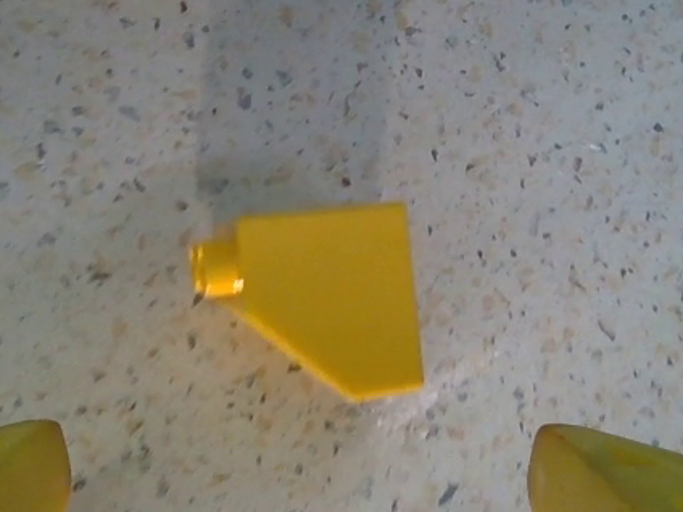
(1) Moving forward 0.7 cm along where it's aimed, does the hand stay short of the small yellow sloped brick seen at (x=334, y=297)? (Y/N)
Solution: Y
